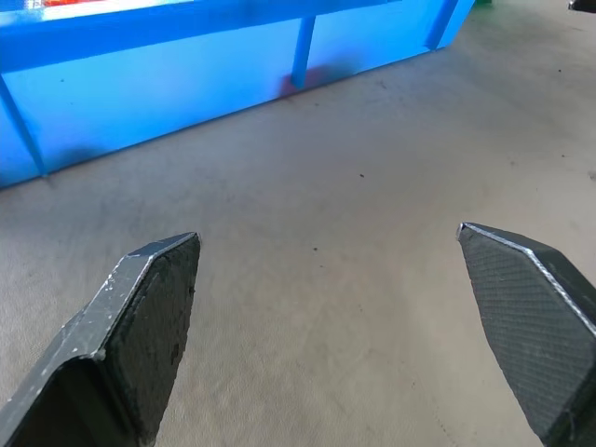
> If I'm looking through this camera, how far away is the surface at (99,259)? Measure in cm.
Looks like 12.1 centimetres.
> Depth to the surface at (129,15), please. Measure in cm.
The camera is 11.3 centimetres from the surface at (129,15).
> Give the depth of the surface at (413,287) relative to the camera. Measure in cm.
About 13.6 centimetres.
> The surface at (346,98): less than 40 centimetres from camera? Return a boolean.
True
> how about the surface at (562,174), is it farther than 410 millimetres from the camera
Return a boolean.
False
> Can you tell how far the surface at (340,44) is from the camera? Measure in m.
The camera is 0.196 metres from the surface at (340,44).
